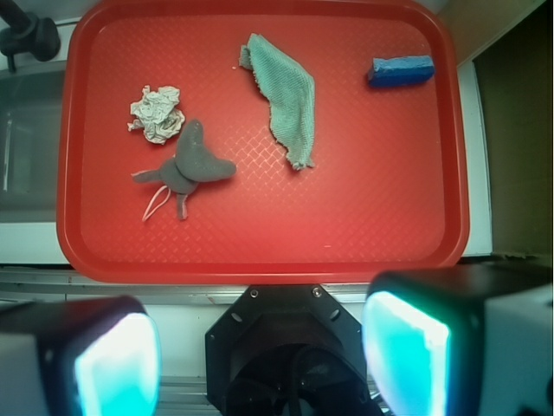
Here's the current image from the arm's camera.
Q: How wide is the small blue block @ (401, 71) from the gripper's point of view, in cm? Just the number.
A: 2.9
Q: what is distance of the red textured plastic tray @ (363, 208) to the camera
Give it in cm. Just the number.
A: 28.6
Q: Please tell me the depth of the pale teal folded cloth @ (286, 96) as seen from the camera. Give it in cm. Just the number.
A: 27.2
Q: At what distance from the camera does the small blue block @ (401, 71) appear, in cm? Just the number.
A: 27.2
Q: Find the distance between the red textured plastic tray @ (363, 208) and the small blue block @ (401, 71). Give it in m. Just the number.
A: 0.140
